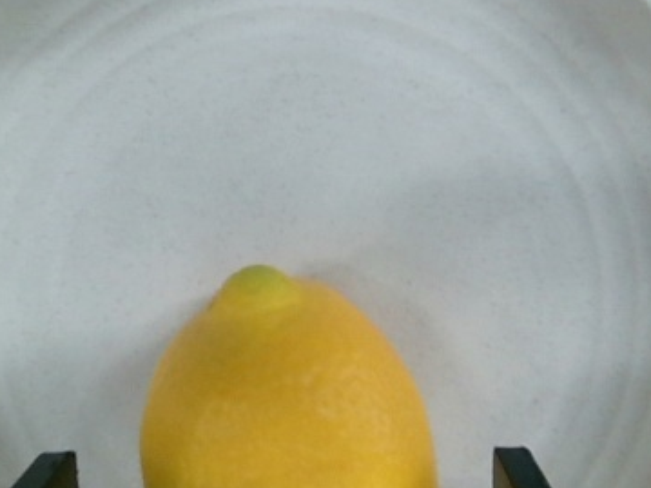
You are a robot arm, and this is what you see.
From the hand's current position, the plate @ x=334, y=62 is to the right.
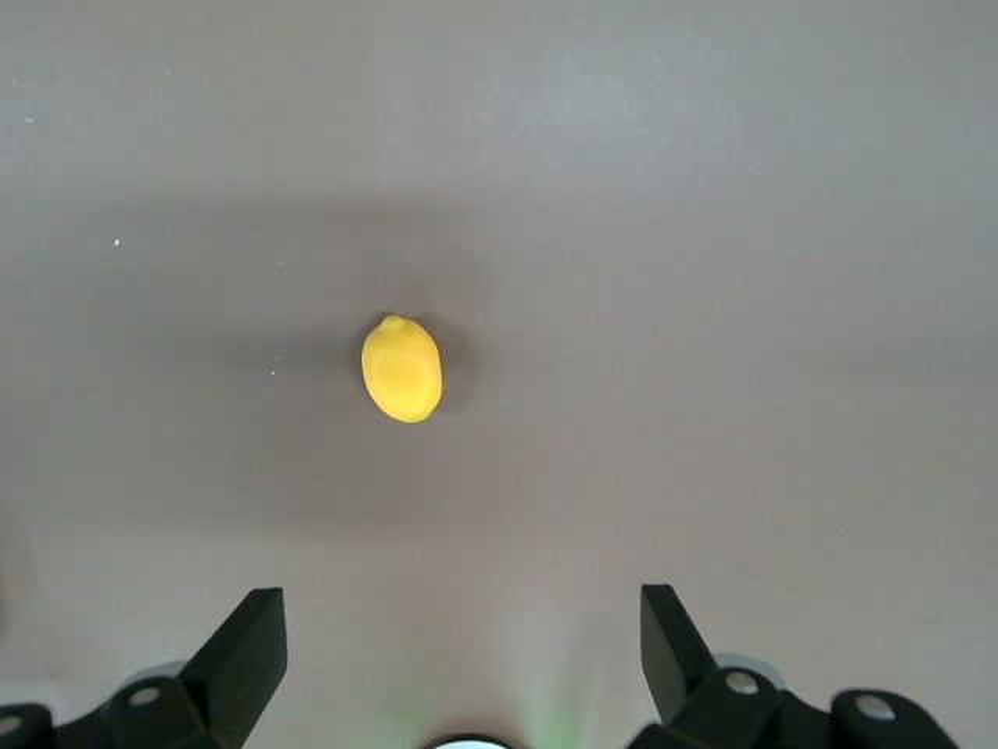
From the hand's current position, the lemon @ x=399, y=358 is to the left.
